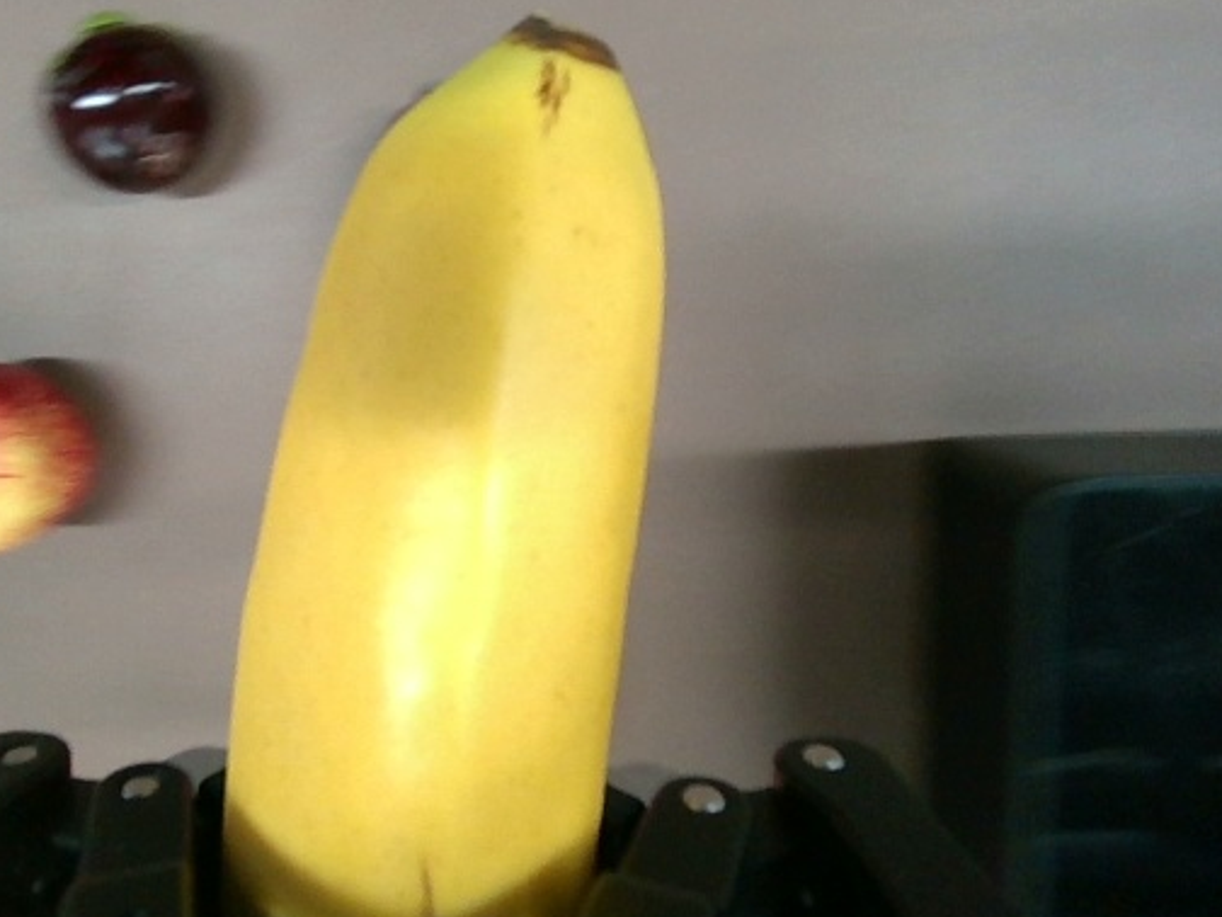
(1) Would the banana need a longer hook than the dark purple fruit at [129, 103] to pull it in to the camera?
Solution: no
(2) Splitting the picture with one vertical line so the dark purple fruit at [129, 103] and the banana land on different sides, which side gets the banana: left or right?
Solution: right
(3) If the image is read out row by row starting from the top, is the dark purple fruit at [129, 103] reached before the banana?
Solution: yes
(4) Pulled directly away from the camera, would the banana lead the way ahead of the dark purple fruit at [129, 103]?
Solution: no
(5) Suppose the picture is rotated 270 degrees counterclockwise. Is the dark purple fruit at [129, 103] then in the top or bottom half?
Solution: top
(6) If you rotated this photo by 180 degrees, would the dark purple fruit at [129, 103] be the lower of the two, compared with the banana?
Solution: yes
